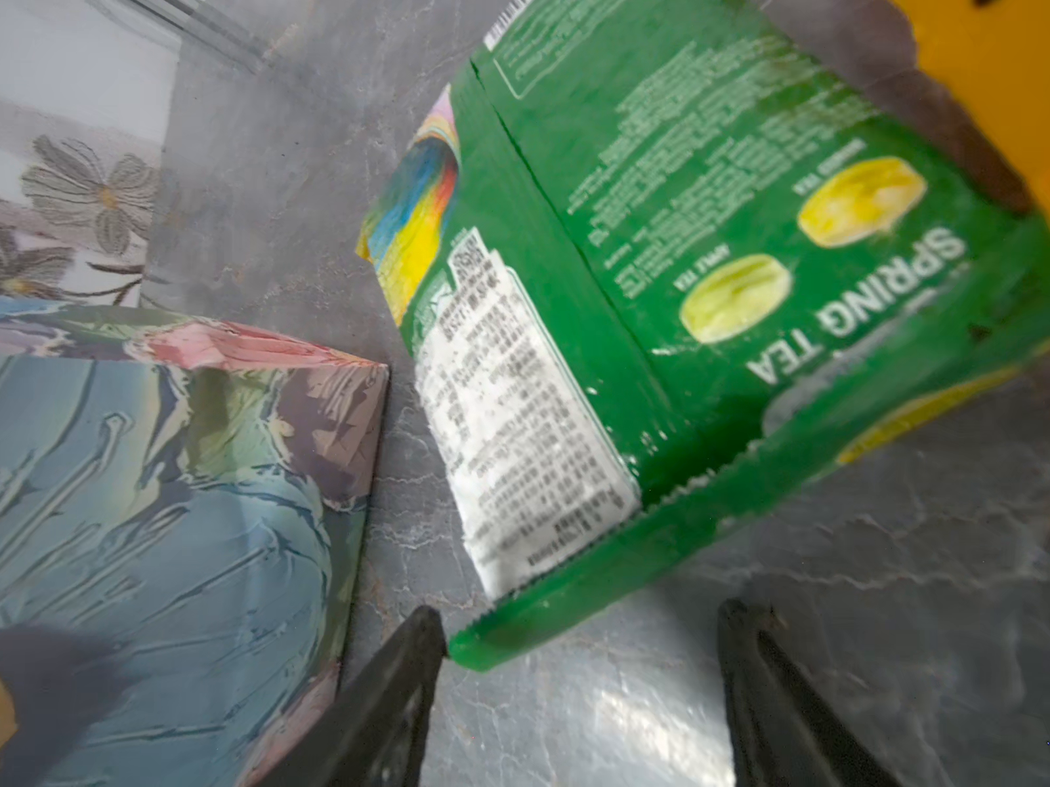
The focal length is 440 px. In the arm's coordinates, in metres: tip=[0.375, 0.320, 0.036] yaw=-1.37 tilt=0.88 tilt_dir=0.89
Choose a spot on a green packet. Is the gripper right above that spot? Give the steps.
Green packet: at (680, 273)
Where the gripper would land: (576, 629)
Gap right in the image ≈ 0.031 m
Gap up in the image ≈ 0.065 m
Image right, in the arm's axes = (cos(yaw), sin(yaw)) = (cos(-1.37), sin(-1.37)) = (0.199, -0.980)
Image up, in the arm's axes = (-sin(yaw), cos(yaw)) = (0.980, 0.199)
Move = gap right × image right + gap up × image up = 0.031 × (0.199, -0.980) + 0.065 × (0.980, 0.199) = (0.070, -0.017) m
Goal = tip + move = (0.375, 0.320) + (0.070, -0.017) = (0.445, 0.303) m
Length of the move = √(0.070² + (-0.017)²) = 0.072 m
Lined up (within 0.02 m)? 0.072 ≥ 0.02, so no
